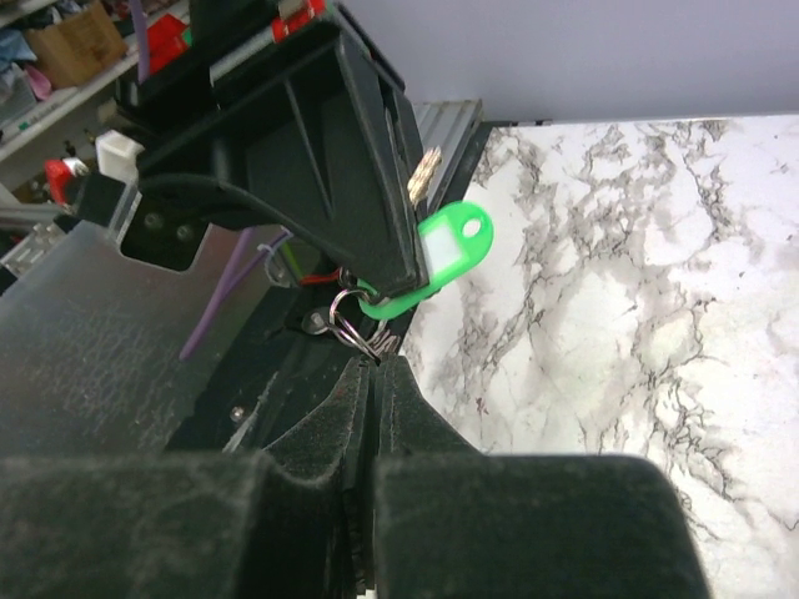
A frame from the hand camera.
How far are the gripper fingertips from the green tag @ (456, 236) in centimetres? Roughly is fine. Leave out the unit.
4
